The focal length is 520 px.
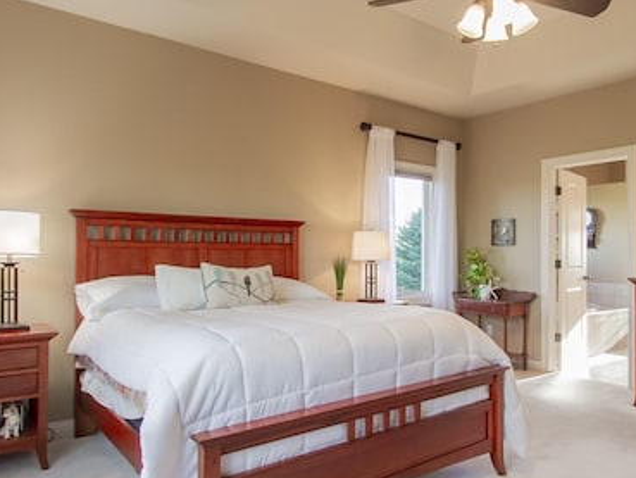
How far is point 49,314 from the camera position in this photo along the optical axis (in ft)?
12.9

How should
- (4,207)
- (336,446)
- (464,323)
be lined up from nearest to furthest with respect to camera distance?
1. (336,446)
2. (464,323)
3. (4,207)

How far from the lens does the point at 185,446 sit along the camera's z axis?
202cm

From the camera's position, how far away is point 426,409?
255cm

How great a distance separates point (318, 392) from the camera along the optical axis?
227 centimetres

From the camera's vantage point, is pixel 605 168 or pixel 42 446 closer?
pixel 42 446

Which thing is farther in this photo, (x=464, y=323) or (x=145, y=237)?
(x=145, y=237)

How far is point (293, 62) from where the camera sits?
4667mm

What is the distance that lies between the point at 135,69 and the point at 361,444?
3.26 m

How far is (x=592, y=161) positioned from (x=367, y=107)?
91.7 inches

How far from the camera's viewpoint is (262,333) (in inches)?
93.4

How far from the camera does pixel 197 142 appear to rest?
4495mm

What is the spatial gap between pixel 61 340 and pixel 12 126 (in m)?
1.46

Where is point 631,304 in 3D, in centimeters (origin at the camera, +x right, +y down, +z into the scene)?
(270, 57, 415)

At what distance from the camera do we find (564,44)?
4.25 m

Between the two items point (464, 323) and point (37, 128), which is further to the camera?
point (37, 128)

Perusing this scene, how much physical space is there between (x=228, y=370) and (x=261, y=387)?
0.49 ft

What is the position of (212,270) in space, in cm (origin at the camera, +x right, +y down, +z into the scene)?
(-69, 21, 376)

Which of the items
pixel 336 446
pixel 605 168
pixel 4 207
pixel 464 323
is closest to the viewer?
pixel 336 446

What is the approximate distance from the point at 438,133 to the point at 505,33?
130 inches

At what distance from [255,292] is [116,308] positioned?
87 centimetres

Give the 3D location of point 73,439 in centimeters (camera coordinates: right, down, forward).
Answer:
(-158, 132, 379)

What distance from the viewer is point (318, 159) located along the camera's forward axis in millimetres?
5122
